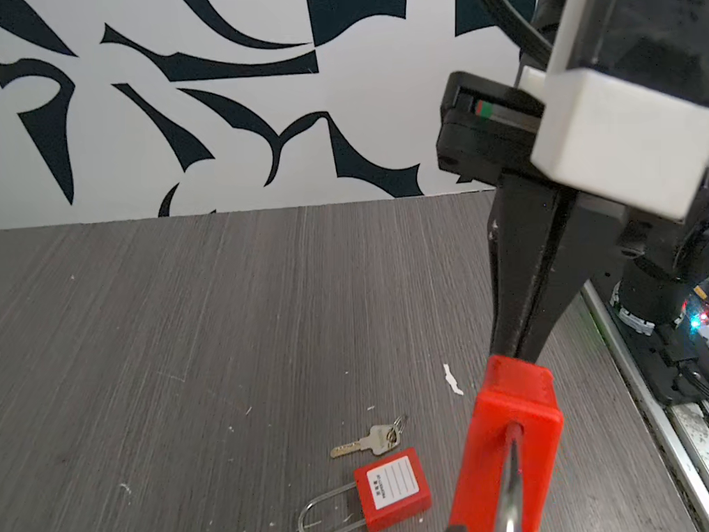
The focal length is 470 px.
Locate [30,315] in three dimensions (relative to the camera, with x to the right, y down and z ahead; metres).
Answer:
(-0.295, 0.046, 0.541)

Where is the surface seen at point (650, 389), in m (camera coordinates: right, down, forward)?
(0.256, 0.100, 0.354)

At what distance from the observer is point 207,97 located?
24.53 inches

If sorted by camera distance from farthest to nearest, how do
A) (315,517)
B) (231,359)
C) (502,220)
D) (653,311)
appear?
(231,359) > (653,311) > (315,517) > (502,220)

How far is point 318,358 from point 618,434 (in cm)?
26.8

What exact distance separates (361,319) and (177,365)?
163 millimetres

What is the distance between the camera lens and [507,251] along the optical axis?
0.16 m

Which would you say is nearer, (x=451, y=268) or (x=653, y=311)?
(x=653, y=311)

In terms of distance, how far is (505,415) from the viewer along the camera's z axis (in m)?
0.10

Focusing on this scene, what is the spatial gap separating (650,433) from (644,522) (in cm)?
7.6

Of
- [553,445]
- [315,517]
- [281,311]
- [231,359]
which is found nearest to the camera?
[553,445]

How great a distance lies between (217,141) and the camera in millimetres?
656

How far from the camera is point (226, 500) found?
36.1cm

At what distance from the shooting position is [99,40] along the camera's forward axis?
591 millimetres

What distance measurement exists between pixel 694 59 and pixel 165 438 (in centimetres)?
42.4

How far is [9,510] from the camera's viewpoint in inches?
15.33

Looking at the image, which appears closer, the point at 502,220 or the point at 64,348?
the point at 502,220

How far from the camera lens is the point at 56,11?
0.58 meters

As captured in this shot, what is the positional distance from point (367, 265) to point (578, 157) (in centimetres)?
44.5

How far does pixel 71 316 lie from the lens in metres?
0.53

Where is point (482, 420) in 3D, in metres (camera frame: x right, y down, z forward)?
(0.029, 0.033, 0.101)

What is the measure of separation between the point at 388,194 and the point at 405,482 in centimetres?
44.5

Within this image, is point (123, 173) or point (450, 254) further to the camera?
point (123, 173)
